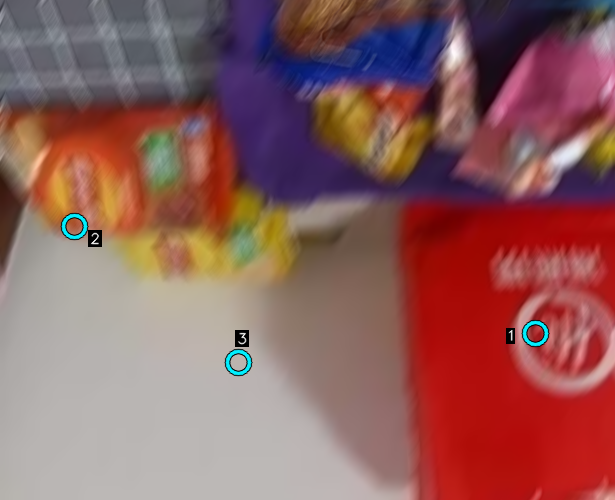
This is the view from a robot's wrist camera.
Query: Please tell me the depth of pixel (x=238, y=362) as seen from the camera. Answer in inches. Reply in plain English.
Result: 21.2 inches, roughly.
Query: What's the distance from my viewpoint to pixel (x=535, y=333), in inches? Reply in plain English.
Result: It's roughly 15.4 inches from the lens.
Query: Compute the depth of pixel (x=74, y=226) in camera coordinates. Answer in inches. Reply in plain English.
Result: It's 17.1 inches away.
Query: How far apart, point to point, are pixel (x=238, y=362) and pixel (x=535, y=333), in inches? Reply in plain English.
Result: They're about 11.0 inches apart.
